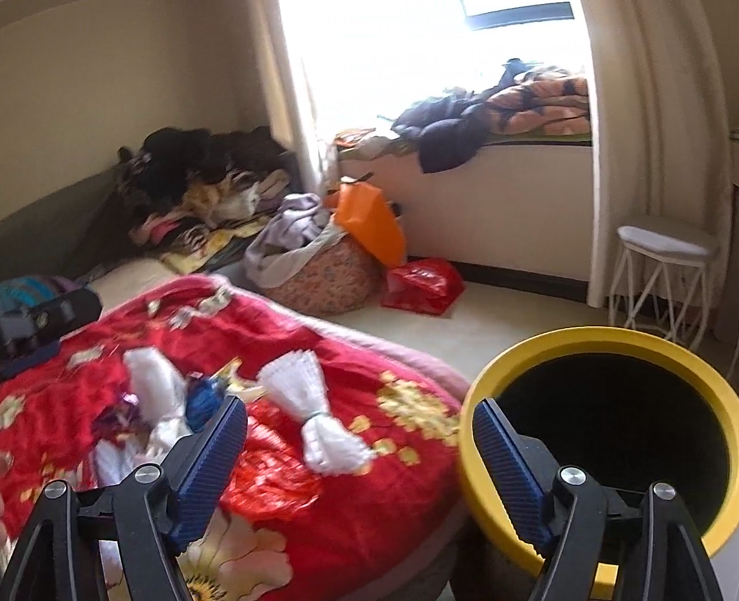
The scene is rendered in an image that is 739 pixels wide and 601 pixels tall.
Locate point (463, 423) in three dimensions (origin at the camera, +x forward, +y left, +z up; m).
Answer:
(0.244, -0.070, -0.091)

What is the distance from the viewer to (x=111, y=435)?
29.0 cm

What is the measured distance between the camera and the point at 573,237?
121.8cm

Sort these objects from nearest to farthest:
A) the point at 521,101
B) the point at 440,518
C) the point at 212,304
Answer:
the point at 440,518, the point at 212,304, the point at 521,101

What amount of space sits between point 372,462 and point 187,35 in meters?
3.14

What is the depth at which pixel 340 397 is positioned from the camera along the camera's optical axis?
12.83 inches

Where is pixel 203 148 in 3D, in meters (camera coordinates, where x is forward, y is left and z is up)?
(1.532, 0.832, 0.776)

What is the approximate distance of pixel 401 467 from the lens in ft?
0.83

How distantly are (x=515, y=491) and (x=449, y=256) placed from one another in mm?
1664

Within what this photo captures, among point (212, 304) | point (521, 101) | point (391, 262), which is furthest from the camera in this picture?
point (391, 262)

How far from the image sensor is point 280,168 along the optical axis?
6.157 ft

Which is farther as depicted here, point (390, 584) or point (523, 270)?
point (523, 270)

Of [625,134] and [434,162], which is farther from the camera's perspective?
[434,162]

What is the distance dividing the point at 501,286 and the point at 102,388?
5.097 ft

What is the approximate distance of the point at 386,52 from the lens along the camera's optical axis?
2008 mm

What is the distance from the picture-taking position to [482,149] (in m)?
1.31

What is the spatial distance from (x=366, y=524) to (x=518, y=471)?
0.592 feet

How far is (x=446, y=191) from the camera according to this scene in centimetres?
152.8

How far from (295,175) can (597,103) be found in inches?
61.65

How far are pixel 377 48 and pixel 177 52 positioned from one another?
1.54m

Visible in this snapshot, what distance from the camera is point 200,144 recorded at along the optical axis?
1535 mm

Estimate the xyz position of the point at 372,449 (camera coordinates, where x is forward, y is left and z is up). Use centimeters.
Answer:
(26.3, -0.3, -11.8)

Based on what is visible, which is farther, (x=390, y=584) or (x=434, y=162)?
(x=434, y=162)
